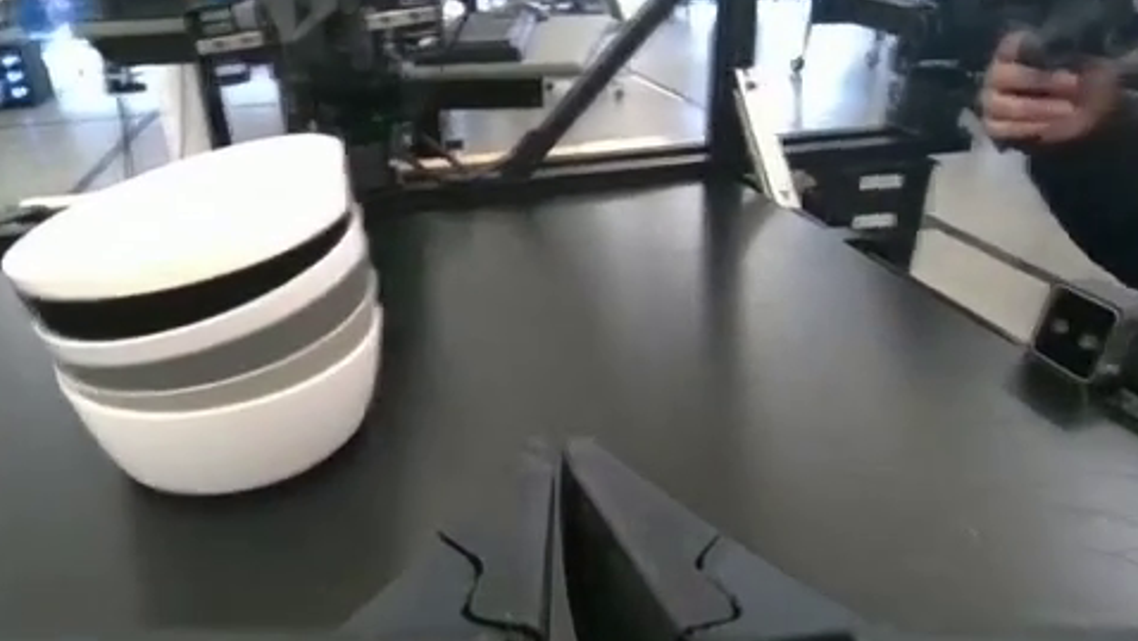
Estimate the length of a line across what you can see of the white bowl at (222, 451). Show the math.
Actual size: about 13.0 cm
Opposite edges: (102, 449), (372, 388)
Apparent size = sqrt((372 - 102)^2 + (449 - 388)^2) = 277 px
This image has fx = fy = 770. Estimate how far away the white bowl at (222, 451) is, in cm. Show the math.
Depth = focal length * actual size / apparent size = 770 * 13.0 / 277 = 36.1 cm
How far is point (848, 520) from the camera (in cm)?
34.2
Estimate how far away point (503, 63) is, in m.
1.134
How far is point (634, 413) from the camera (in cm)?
42.4
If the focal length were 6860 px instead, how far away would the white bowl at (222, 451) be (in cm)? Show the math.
Depth = focal length * actual size / apparent size = 6860 * 13.0 / 277 = 321.9 cm
